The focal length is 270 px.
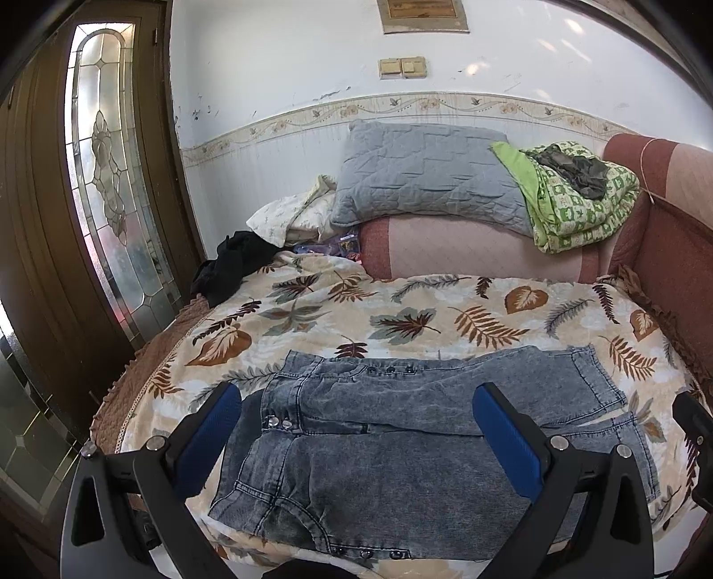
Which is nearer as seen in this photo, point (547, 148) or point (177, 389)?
point (177, 389)

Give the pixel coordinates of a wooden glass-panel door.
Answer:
(107,178)

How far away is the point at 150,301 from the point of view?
0.938 metres

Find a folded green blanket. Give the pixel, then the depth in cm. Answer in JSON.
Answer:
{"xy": [575, 196], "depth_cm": 51.1}

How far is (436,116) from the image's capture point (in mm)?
778

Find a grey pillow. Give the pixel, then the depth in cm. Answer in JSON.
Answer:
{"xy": [428, 174], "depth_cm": 68.7}

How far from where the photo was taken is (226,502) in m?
0.253

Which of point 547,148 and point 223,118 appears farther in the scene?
point 223,118

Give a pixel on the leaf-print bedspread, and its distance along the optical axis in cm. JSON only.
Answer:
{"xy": [401, 312], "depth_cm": 63.0}

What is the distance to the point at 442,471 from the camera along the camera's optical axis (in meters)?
0.283

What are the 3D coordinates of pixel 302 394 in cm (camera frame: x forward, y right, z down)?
(38.5, -7.9, 13.0)

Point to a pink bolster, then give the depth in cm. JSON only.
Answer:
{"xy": [481, 250], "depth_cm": 71.7}

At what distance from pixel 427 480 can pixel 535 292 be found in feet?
1.937

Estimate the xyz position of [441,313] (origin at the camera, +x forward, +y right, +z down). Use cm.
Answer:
(60.7, 19.6, 1.7)

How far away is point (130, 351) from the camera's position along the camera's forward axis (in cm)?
81.1

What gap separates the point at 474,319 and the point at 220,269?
2.391 ft

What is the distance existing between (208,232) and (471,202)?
47.51 inches

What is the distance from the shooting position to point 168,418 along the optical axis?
38.6 centimetres

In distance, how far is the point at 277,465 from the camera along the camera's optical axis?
0.296m

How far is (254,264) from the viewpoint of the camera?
85.5cm

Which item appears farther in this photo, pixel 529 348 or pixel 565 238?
pixel 565 238

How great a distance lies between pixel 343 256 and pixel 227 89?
0.983 metres
